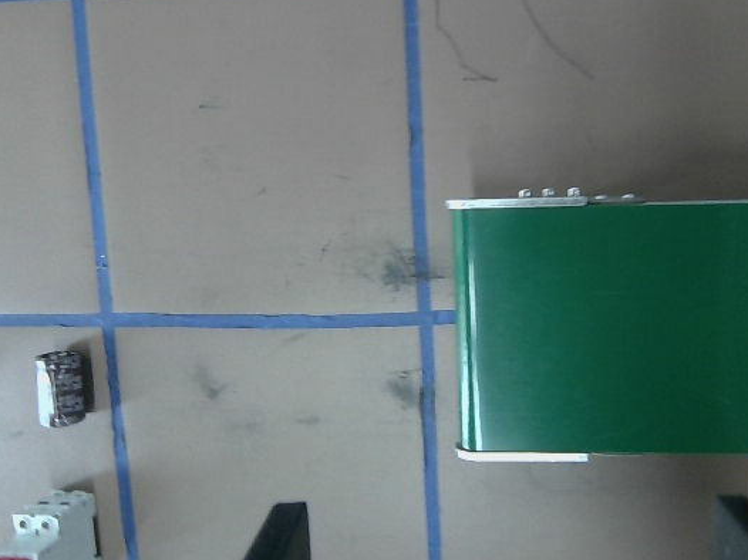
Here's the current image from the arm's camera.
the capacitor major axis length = 5.6 centimeters.
